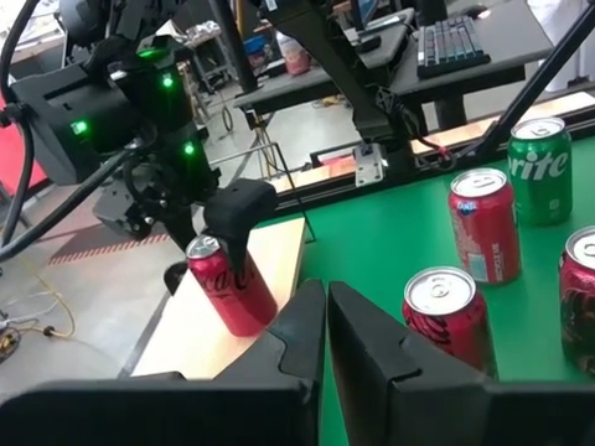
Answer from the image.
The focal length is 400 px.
the point at column 192, row 134 distance from lens: 349 millimetres.
deeper object, the point at column 4, row 348 vs the point at column 175, row 131: The point at column 4, row 348.
sensor-to-point at column 300, row 193 distance: 803 millimetres.
